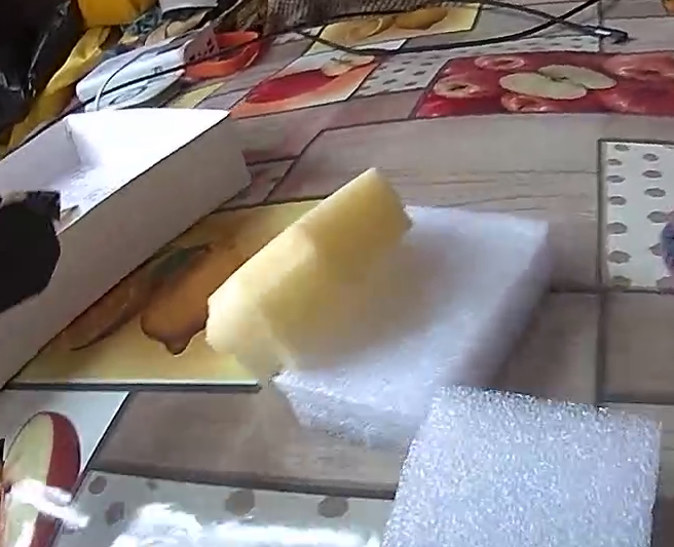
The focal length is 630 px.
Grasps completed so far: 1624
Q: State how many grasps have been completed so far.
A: So far, 1624 grasps have been completed.
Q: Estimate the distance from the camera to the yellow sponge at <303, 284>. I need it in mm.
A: 165mm
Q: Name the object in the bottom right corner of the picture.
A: A white foam block
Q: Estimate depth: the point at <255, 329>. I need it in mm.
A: 164mm
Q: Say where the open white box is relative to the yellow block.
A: To the left of it
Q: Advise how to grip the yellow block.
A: Grip it gently by its two opposite sides, since it looks soft and could be squashed.
